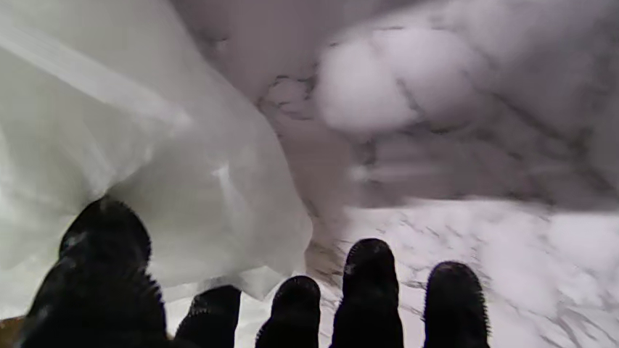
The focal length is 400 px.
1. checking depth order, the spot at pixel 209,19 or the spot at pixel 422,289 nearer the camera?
Between the spot at pixel 209,19 and the spot at pixel 422,289, the one that comes first in depth is the spot at pixel 209,19.
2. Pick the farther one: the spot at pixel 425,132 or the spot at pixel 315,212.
Between the spot at pixel 425,132 and the spot at pixel 315,212, the greater distance from the camera belongs to the spot at pixel 315,212.
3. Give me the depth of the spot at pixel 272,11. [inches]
The spot at pixel 272,11 lies at roughly 5.4 inches from the camera.
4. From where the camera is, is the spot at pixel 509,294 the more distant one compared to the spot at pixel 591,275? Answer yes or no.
yes
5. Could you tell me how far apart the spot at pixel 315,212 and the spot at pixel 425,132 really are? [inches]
The direct distance between the spot at pixel 315,212 and the spot at pixel 425,132 works out to 3.7 inches.
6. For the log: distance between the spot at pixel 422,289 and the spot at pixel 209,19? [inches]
The straight-line distance between the spot at pixel 422,289 and the spot at pixel 209,19 is 7.7 inches.
